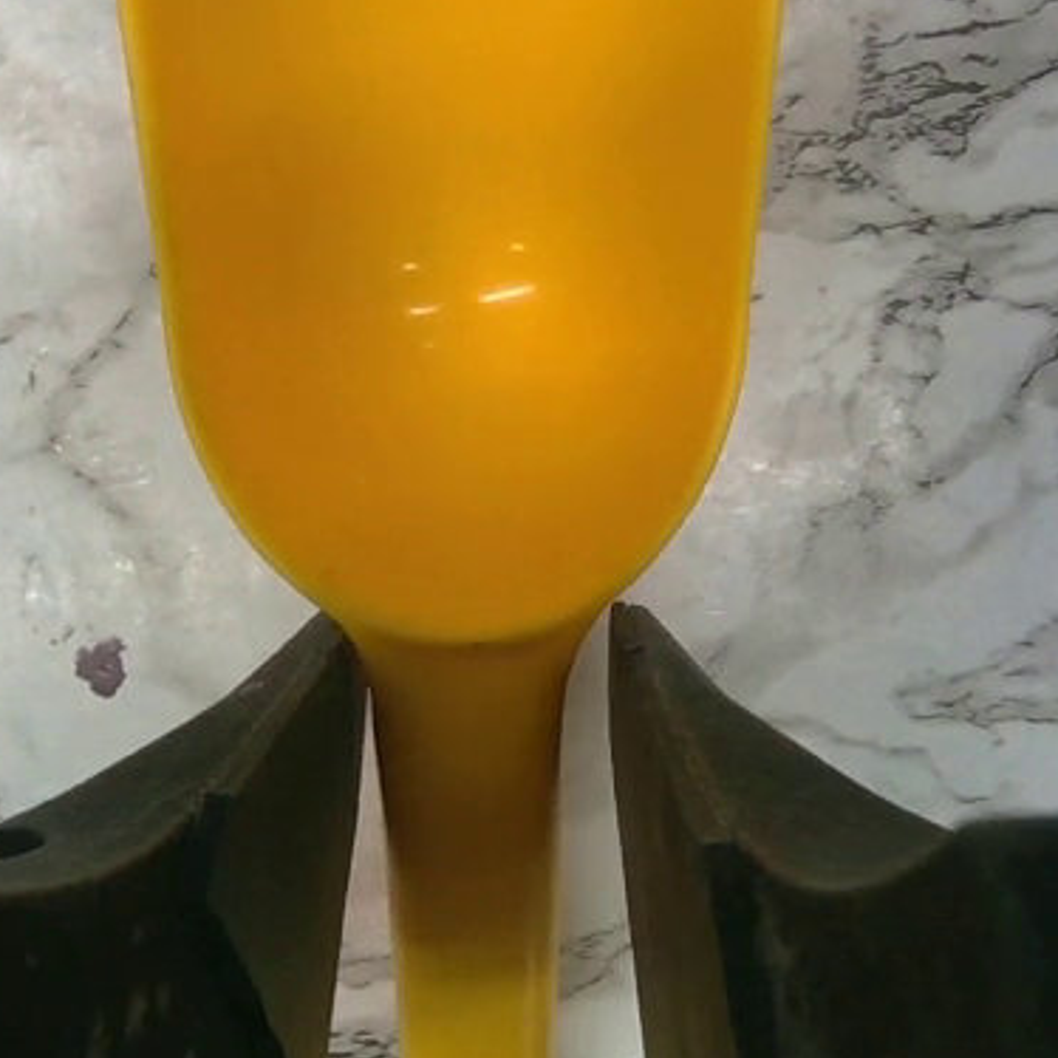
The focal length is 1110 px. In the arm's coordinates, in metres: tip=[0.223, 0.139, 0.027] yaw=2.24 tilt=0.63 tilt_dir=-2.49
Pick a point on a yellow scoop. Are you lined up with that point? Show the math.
Yellow scoop: at (451, 46)
Going straight down, the gripper lands at: (488, 637)
Error right in the image ~ -0.001 m
Error up in the image ~ 0.071 m
Image right, in the arm's axes = (cos(yaw), sin(yaw)) = (cos(2.24), sin(2.24)) = (-0.620, 0.784)
Image up, in the arm's axes = (-sin(yaw), cos(yaw)) = (-0.784, -0.620)
Move = error right * image right + error up * image up = -0.001 * (-0.620, 0.784) + 0.071 * (-0.784, -0.620) = (-0.055, -0.045) m
Target = tip + move = (0.223, 0.139) + (-0.055, -0.045) = (0.168, 0.094) m
Distance to move = sqrt((-0.055)**2 + (-0.045)**2) = 0.071 m
Lined up (within 0.02 m)? 0.071 >= 0.02, so no
